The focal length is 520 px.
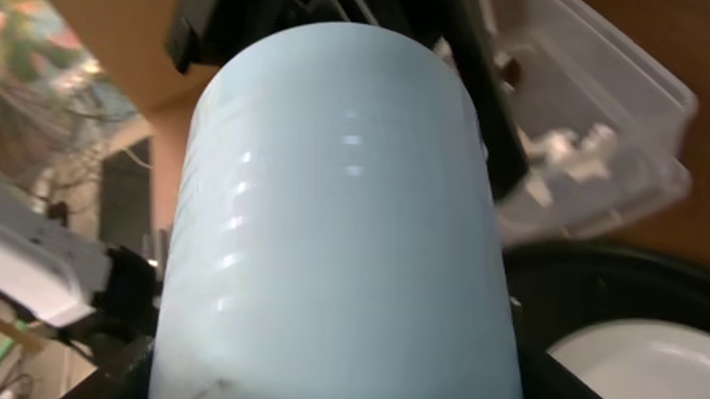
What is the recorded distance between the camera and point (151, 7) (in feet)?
2.649

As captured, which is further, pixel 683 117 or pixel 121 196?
pixel 121 196

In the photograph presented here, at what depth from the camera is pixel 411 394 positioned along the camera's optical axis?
0.220ft

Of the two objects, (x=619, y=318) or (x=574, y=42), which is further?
(x=574, y=42)

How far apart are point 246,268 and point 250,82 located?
3.9 cm

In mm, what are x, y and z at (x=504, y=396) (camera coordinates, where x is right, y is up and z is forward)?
(21, -28, 76)

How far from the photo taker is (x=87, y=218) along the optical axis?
85.16 inches

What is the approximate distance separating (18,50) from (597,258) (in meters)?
2.595

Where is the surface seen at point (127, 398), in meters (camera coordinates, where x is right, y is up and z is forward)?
(-0.035, -0.031, 0.079)

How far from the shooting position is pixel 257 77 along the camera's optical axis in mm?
98

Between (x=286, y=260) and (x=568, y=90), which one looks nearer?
(x=286, y=260)

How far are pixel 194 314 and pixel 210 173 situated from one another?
2.6cm

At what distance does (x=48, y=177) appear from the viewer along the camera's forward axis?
2.491 meters

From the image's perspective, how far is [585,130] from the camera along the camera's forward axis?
56.5 cm

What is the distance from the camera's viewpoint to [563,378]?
0.262 feet

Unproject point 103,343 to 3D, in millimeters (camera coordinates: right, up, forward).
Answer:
(-218, -125, 441)

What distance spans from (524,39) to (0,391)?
1.977m

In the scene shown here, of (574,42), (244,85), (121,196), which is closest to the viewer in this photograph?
(244,85)

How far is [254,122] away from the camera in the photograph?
0.299ft

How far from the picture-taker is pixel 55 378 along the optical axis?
1.698m

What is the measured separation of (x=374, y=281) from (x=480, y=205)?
0.030 m

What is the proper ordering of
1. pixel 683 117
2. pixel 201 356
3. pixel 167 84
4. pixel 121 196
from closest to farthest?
pixel 201 356 < pixel 683 117 < pixel 167 84 < pixel 121 196

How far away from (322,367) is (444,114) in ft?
0.176
